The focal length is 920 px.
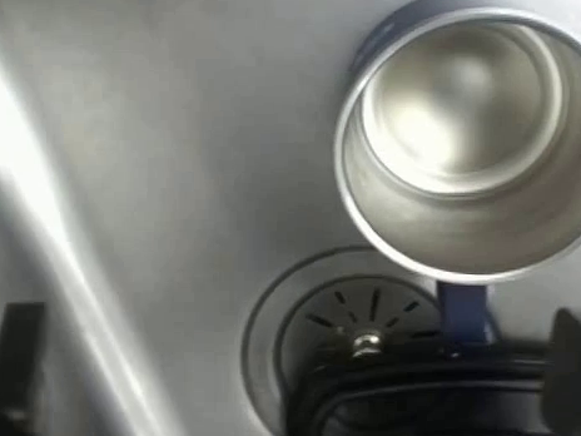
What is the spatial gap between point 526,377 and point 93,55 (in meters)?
0.235

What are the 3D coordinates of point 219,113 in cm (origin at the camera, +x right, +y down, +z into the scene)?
(-3.2, -4.7, 41.0)

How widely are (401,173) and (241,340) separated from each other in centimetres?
10.8

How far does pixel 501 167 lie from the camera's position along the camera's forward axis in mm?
401

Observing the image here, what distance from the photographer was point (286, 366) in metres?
0.436

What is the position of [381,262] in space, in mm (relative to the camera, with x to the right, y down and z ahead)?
(39, 20, 420)

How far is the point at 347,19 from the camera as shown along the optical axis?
0.394 meters

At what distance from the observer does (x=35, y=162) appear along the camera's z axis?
0.421m

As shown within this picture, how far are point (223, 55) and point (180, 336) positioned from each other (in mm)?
134

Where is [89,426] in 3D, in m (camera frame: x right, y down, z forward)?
(-0.096, 0.100, 0.431)

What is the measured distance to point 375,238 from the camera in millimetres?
319

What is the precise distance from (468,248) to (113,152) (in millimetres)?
164

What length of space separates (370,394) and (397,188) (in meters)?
0.094

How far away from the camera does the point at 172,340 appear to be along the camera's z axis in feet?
1.438

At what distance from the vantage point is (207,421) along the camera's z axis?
0.446 metres

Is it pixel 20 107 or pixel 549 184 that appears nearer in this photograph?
pixel 549 184

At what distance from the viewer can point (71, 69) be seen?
0.411 m

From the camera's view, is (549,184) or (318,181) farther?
(318,181)

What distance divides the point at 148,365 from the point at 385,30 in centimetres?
19.0

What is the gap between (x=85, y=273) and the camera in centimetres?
43.2

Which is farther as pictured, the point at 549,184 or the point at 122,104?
the point at 122,104
